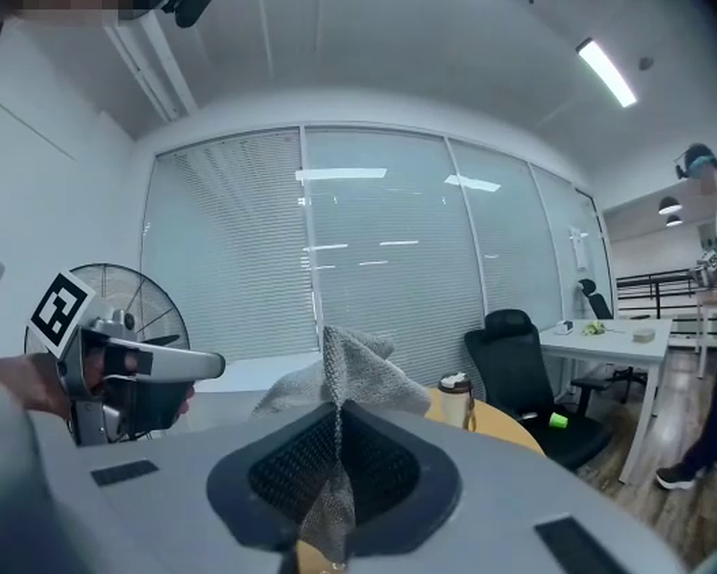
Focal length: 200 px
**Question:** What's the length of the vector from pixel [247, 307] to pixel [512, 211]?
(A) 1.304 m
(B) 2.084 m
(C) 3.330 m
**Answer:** (B) 2.084 m

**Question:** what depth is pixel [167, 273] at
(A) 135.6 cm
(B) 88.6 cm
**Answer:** (B) 88.6 cm

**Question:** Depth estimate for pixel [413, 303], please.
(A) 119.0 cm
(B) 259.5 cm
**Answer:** (A) 119.0 cm

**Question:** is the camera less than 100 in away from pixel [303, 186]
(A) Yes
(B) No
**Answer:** (A) Yes

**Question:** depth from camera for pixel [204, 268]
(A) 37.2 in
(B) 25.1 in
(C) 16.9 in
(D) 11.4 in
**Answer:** (A) 37.2 in

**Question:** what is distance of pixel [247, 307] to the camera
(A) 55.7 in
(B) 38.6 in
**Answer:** (B) 38.6 in

